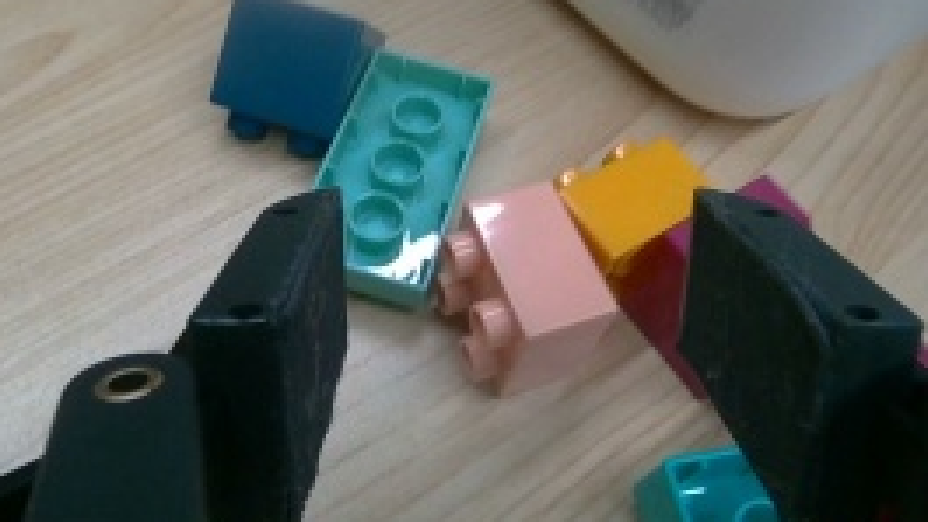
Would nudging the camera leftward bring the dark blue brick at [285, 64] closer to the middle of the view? Yes.
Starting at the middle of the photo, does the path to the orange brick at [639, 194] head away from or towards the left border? Away from.
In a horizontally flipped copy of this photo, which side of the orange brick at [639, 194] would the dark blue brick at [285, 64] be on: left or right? Right.
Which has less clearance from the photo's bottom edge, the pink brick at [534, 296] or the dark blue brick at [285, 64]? The pink brick.
